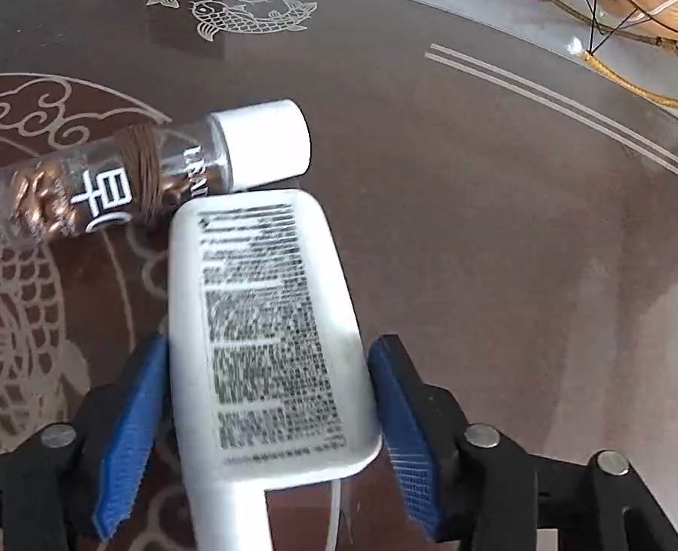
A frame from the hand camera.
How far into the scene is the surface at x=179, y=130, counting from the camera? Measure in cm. 13.3
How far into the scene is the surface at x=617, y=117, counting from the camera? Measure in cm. 23.1
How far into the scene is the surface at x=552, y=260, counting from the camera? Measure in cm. 16.4
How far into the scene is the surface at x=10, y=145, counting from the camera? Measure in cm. 15.9
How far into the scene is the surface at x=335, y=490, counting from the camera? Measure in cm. 11.2
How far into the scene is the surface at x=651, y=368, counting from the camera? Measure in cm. 14.3
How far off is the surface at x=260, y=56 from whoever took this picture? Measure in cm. 21.1
